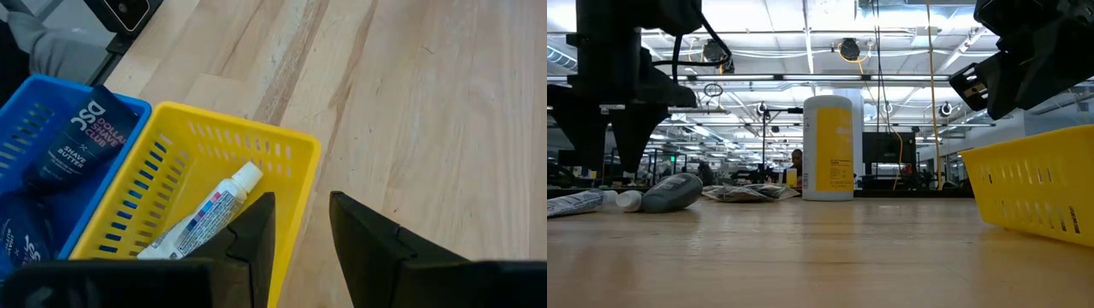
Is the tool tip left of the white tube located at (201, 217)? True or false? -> False.
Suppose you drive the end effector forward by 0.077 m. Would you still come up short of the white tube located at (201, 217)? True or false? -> False.
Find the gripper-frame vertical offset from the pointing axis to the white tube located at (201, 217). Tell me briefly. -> Shift 0.047 m down to line up.
